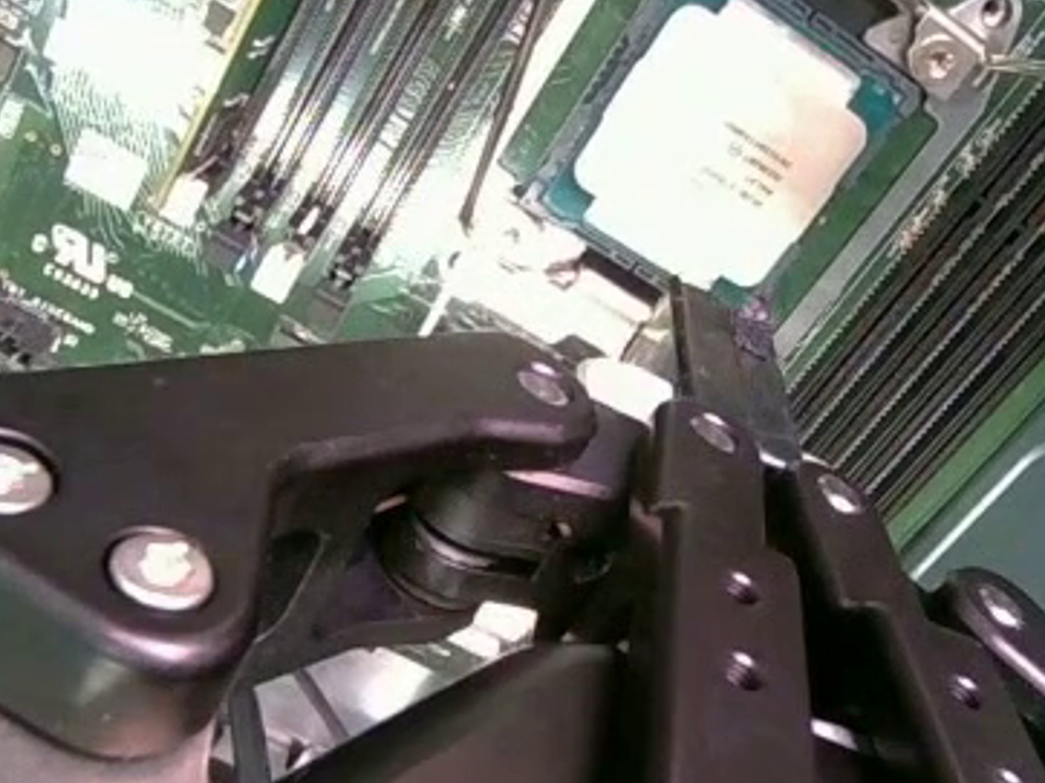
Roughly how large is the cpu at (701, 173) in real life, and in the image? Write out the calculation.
Physical span ≈ 5.7 cm
Edge pixels: (638, 268), (816, 5)
Apparent span = √((816 − 638)² + (268 − 5)²) = 318 px
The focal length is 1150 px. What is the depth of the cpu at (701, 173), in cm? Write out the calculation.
Depth = focal length × physical span ÷ apparent span = 1150 × 5.7 ÷ 318 = 20.6 cm
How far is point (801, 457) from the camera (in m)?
0.13
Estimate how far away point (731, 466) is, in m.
0.12
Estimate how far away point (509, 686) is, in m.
0.08
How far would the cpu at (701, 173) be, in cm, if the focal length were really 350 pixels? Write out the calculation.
Depth = focal length × physical span ÷ apparent span = 350 × 5.7 ÷ 318 = 6.3 cm
